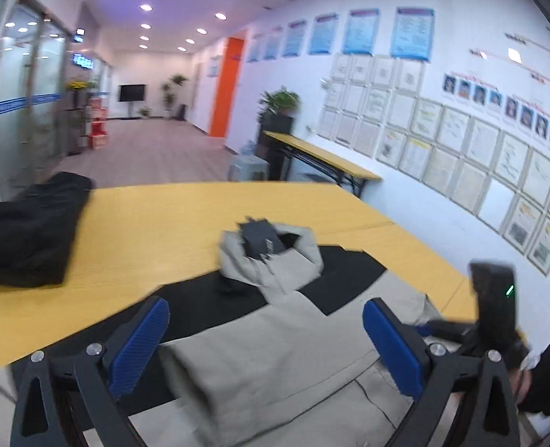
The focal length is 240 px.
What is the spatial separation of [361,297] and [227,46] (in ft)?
17.226

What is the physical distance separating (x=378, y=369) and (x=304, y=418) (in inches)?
6.24

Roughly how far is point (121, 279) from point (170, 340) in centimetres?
18.3

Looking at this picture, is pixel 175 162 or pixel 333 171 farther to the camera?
pixel 175 162

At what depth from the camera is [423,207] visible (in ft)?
5.199

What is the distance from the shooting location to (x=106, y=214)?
0.544m

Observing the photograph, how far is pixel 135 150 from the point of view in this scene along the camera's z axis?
348.9cm

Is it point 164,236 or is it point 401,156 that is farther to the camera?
point 401,156

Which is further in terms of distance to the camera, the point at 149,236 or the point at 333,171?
the point at 333,171

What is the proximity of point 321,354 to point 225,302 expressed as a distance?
0.179 m

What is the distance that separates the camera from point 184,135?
481.4cm

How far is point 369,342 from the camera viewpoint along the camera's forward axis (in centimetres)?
36.5

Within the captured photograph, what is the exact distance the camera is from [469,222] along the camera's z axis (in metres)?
1.261

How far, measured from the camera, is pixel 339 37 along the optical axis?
6.252 ft

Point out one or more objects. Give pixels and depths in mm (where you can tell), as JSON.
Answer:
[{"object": "yellow tabletop", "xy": [182, 214], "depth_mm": 627}, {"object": "bundled black garment", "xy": [24, 229]}]

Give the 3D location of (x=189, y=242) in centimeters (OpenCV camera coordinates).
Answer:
(-20.1, 4.4, 52.8)

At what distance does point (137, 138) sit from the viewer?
13.617ft

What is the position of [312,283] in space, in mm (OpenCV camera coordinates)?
(79, 124, 477)
